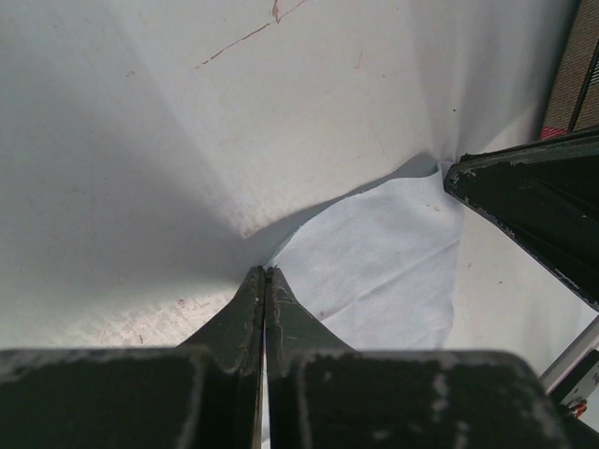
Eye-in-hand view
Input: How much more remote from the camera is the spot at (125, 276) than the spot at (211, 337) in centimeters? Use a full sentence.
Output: The depth gap between the spot at (211, 337) and the farther spot at (125, 276) is 4.1 centimetres.
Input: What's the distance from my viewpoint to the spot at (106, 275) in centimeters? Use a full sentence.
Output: The depth of the spot at (106, 275) is 11.8 centimetres.
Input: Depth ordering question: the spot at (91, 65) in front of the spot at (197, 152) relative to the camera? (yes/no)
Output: yes
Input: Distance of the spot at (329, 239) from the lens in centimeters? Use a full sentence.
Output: The estimated depth of the spot at (329, 239) from the camera is 16.6 centimetres.
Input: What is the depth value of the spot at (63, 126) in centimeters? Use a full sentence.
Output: The spot at (63, 126) sits 9.8 centimetres from the camera.
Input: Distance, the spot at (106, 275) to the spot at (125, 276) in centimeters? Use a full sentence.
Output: The distance from the spot at (106, 275) to the spot at (125, 276) is 0.6 centimetres.
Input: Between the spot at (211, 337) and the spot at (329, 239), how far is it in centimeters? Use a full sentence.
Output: From the spot at (329, 239) to the spot at (211, 337) it is 9.2 centimetres.
